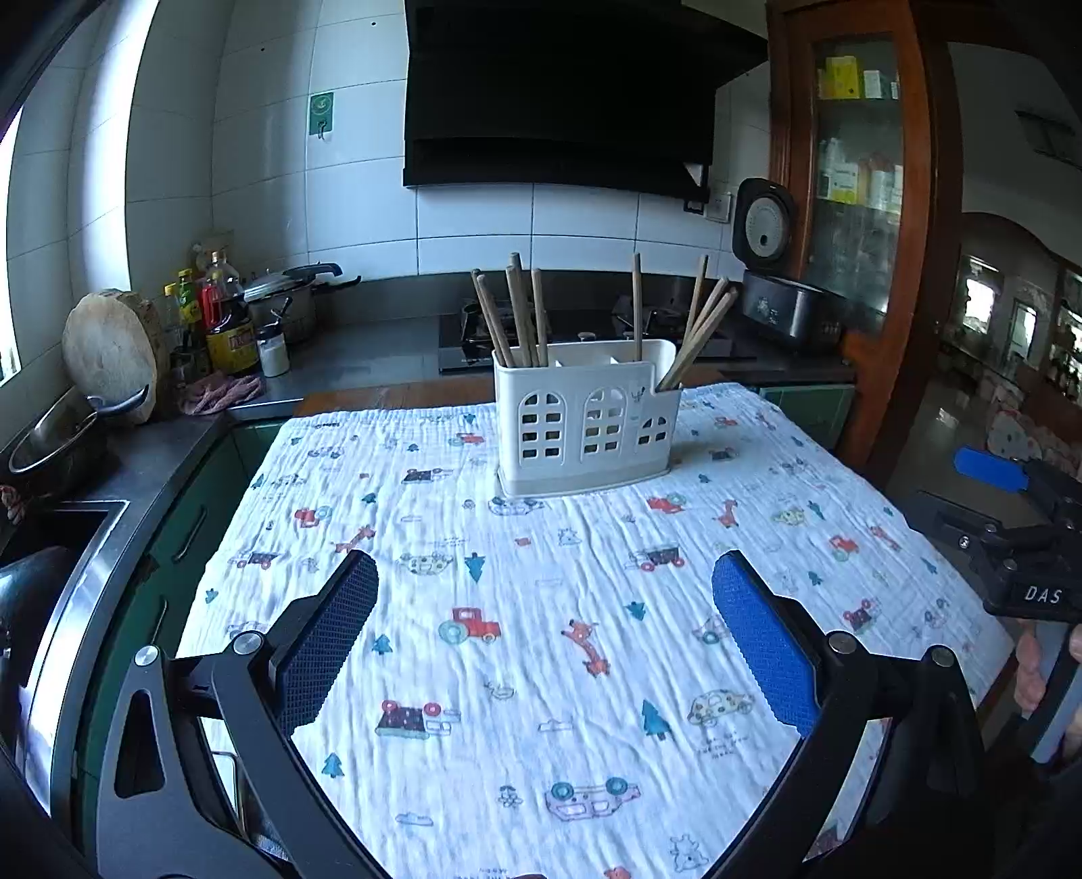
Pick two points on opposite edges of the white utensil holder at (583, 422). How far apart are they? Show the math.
Actual size ≈ 15.5 cm
Opposite edges: (585, 342), (592, 489)
Size in pixels = √((592 - 585)² + (489 - 342)²) = 147 px
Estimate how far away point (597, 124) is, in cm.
88.5
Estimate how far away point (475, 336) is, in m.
0.908
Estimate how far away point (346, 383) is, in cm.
71.0
